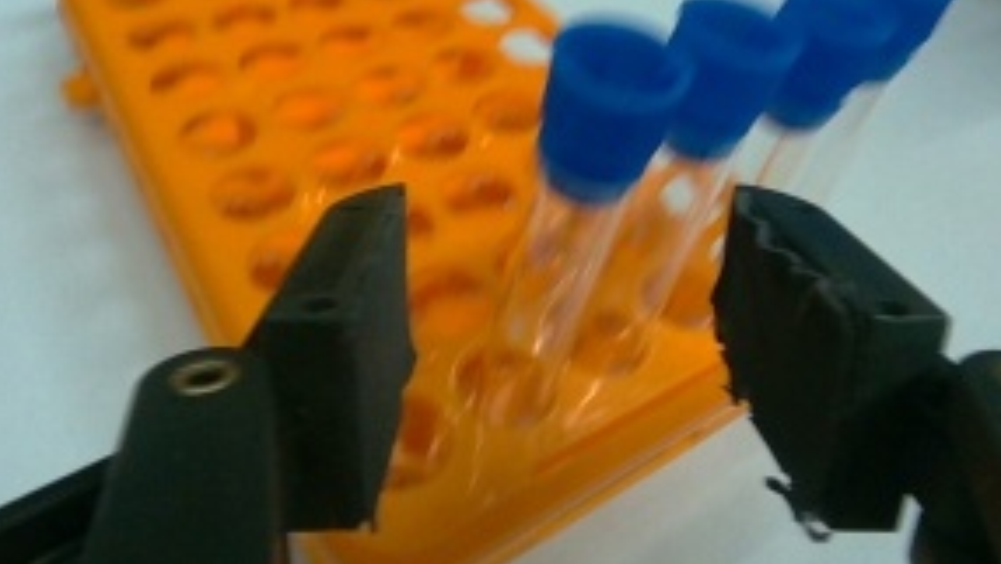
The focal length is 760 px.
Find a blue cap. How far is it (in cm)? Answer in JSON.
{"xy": [617, 78], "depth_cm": 9.2}
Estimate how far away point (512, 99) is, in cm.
20.3
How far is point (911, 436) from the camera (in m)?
0.07
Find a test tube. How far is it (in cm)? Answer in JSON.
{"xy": [740, 50], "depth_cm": 9.6}
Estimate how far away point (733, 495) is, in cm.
18.3
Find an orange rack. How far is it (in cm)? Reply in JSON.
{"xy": [313, 47], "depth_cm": 20.8}
